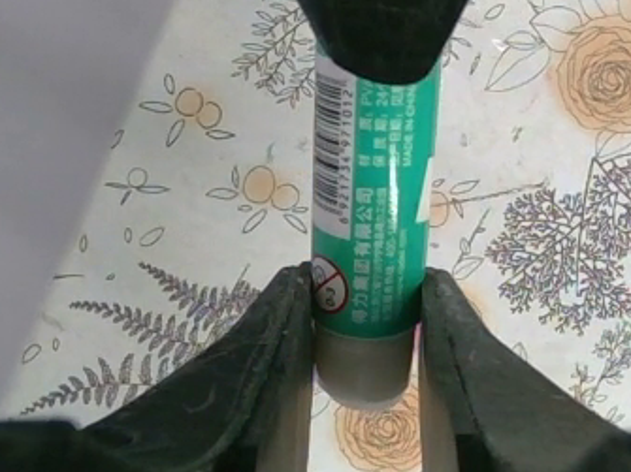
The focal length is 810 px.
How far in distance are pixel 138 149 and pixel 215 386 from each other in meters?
0.20

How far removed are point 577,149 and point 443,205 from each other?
0.05 m

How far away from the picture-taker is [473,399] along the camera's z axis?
0.282ft

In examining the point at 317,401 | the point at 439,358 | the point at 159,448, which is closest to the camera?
the point at 159,448

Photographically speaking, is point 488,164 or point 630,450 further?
point 488,164

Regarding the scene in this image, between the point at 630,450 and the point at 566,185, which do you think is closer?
the point at 630,450

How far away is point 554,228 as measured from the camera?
283mm

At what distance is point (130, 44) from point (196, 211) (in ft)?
0.20

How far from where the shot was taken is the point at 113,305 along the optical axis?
291 millimetres

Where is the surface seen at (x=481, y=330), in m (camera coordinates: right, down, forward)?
(0.022, 0.012, 0.107)

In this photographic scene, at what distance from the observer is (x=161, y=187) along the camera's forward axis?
28.3cm

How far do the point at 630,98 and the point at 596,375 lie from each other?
0.10m

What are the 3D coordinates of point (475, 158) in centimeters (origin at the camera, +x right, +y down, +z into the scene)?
(5.6, -2.7, 27.9)

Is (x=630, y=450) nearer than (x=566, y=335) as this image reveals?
Yes

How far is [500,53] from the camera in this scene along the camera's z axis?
0.27 metres

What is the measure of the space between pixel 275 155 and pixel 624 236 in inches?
5.01

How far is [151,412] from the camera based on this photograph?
0.08 metres

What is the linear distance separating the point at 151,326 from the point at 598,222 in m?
0.16

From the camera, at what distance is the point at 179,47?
27.4cm

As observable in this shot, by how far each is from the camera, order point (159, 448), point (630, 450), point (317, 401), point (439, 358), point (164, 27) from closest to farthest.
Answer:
point (630, 450)
point (159, 448)
point (439, 358)
point (164, 27)
point (317, 401)

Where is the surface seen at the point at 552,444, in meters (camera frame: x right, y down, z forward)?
(0.021, 0.018, 0.071)

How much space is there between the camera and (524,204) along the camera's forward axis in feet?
0.92

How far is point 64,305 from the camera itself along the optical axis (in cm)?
29.1
